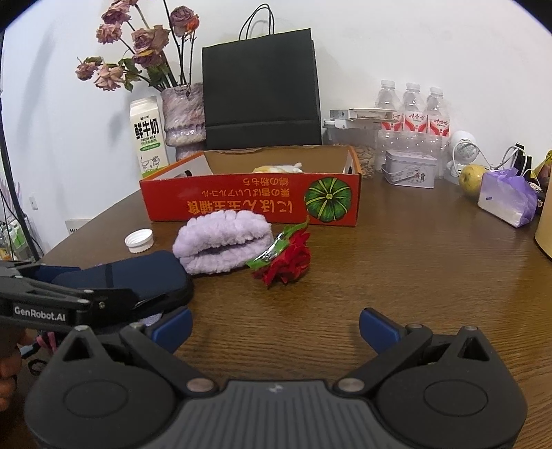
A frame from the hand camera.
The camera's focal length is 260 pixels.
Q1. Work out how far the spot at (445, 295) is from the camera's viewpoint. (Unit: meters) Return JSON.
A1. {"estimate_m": 0.196}

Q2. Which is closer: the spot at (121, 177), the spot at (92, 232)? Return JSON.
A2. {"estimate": "spot at (92, 232)"}

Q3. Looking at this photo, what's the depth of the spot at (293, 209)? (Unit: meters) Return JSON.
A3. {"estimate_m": 0.323}

